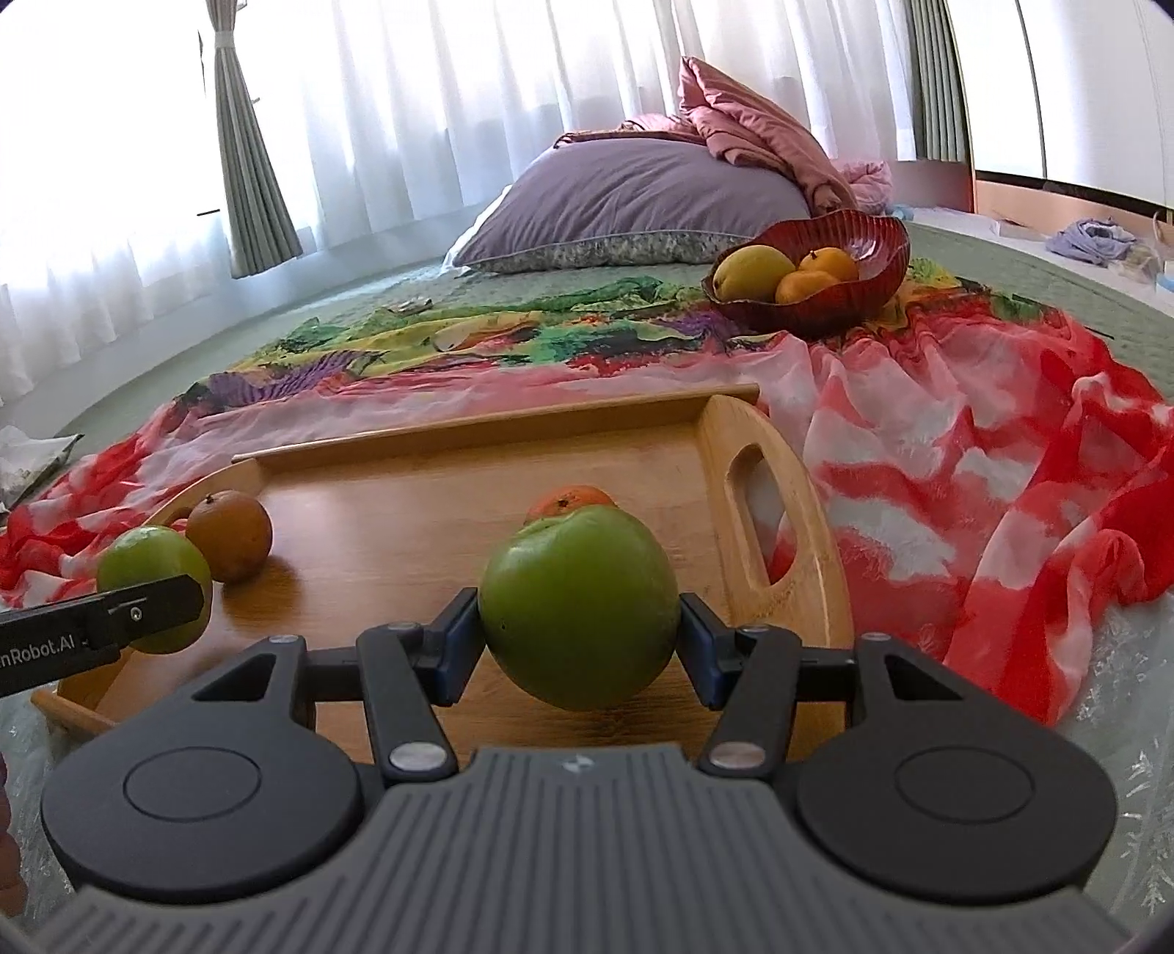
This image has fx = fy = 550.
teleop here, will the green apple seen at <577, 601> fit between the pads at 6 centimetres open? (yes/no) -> yes
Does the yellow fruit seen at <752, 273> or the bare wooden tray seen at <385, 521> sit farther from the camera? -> The yellow fruit is more distant.
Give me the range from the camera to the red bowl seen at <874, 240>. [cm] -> Its depth is about 46.2 centimetres.
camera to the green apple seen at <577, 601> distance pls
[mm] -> The green apple seen at <577, 601> sits about 109 millimetres away.
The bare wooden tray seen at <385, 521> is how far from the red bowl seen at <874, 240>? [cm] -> They're about 51.1 centimetres apart.
